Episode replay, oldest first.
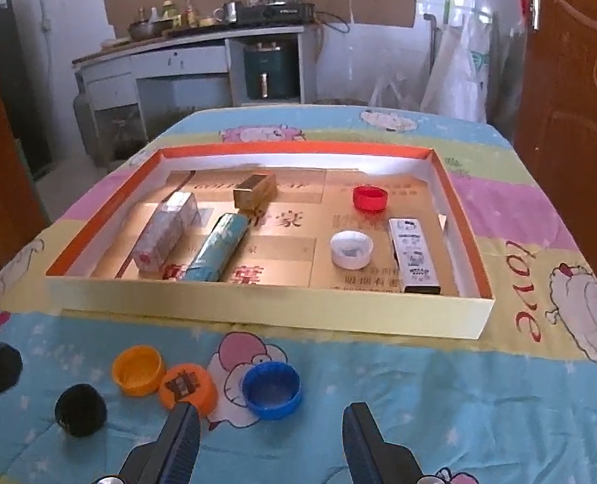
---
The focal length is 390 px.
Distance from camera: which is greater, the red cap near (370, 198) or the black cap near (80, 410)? the red cap
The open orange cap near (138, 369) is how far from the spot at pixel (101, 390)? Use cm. 2.8cm
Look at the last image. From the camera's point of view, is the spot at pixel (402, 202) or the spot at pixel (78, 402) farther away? the spot at pixel (402, 202)
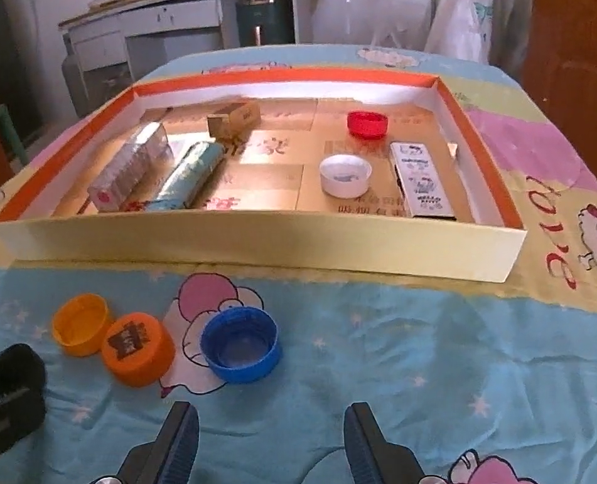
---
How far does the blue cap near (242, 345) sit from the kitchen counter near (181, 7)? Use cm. 176.7cm
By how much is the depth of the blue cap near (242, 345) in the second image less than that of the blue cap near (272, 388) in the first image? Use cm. 4.1cm
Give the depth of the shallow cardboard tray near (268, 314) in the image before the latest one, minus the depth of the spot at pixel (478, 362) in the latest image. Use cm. 8.4cm
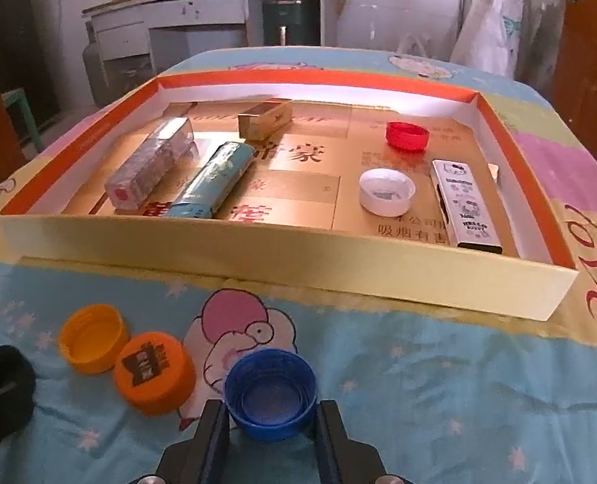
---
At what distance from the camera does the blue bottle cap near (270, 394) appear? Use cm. 12.0cm
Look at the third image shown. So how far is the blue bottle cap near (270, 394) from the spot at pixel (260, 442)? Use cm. 1.7cm
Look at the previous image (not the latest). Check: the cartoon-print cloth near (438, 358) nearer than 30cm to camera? yes
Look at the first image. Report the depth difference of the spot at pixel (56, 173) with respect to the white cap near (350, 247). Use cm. 205.8cm
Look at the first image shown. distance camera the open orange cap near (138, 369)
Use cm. 19.9cm
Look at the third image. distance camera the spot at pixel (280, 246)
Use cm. 15.5cm
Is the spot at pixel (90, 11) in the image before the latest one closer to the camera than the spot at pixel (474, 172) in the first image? no
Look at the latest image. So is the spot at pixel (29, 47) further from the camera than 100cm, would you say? yes
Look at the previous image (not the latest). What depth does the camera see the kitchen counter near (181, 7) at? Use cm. 144.1cm
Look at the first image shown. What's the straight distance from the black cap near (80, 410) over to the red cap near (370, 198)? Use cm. 26.3cm
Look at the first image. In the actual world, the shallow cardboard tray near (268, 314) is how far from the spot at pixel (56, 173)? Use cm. 274.3cm
